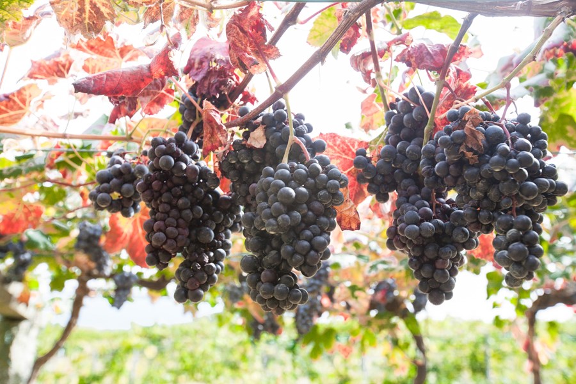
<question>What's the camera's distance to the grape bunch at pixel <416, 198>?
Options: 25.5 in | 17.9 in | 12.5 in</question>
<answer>25.5 in</answer>
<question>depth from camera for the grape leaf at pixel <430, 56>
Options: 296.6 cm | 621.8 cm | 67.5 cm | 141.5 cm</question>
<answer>67.5 cm</answer>
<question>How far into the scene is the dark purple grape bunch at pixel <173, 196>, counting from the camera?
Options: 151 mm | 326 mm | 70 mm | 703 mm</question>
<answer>703 mm</answer>
